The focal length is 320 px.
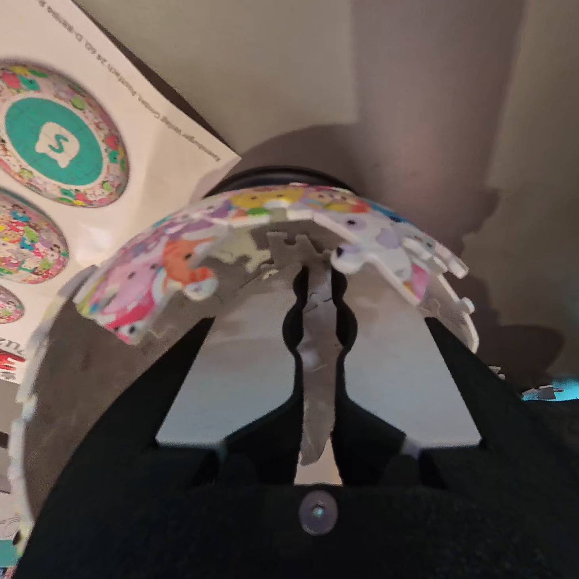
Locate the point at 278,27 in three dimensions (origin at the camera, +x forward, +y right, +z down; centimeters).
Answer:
(9.3, -0.2, -7.6)

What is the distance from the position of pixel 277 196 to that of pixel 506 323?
19.4cm

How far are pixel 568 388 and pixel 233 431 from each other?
33.5cm

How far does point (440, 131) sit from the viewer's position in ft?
0.368

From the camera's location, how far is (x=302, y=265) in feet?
0.400

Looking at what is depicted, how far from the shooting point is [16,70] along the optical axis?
10.3 centimetres

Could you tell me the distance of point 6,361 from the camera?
0.203 m

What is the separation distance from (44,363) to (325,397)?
0.378 ft

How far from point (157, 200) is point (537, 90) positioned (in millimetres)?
144

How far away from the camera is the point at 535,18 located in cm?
8.9

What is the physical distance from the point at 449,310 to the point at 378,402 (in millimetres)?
53

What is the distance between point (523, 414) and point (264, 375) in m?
0.058

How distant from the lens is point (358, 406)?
6.8 centimetres

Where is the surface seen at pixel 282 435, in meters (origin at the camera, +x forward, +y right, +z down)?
(0.072, -0.001, 0.032)

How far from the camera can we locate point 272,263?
139 millimetres

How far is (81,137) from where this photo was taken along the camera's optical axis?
0.378 feet

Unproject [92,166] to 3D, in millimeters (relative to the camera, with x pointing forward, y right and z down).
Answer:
(122, -69, -43)

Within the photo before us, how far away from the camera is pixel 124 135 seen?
11.3 centimetres
